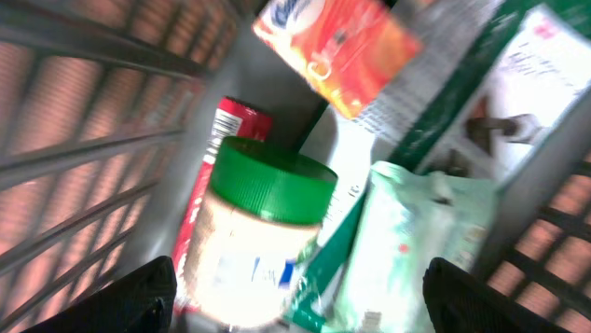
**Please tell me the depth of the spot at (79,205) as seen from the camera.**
113mm

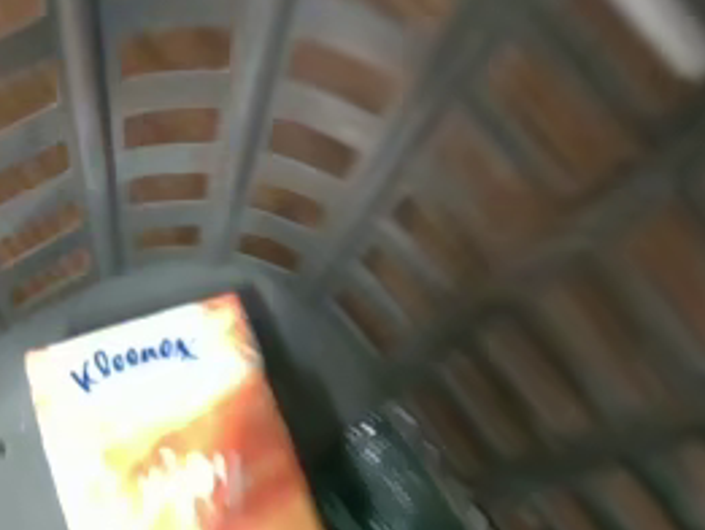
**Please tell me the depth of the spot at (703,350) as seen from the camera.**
132mm

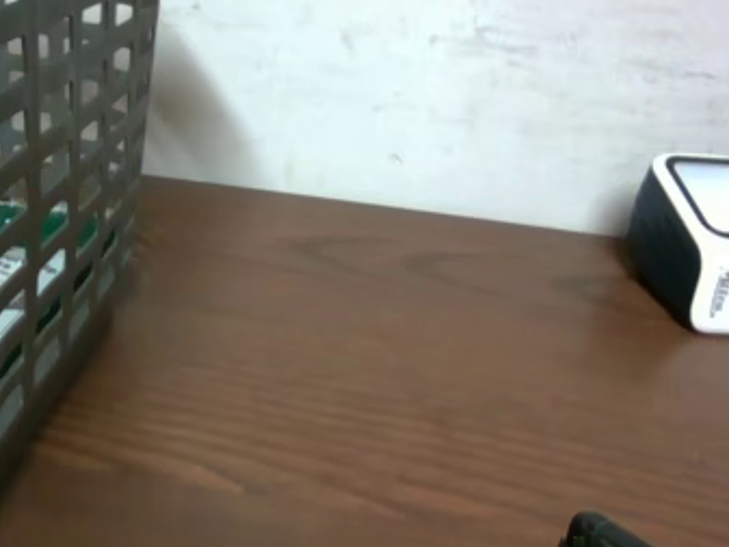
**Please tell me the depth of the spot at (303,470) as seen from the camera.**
332mm

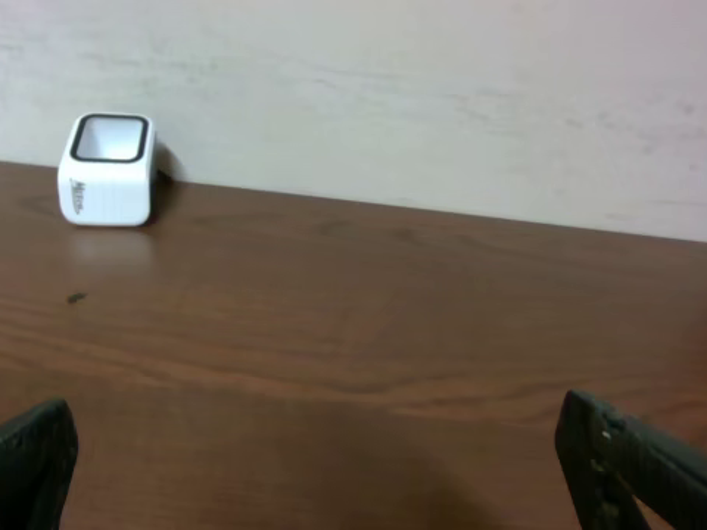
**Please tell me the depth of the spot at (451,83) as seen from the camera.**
527mm

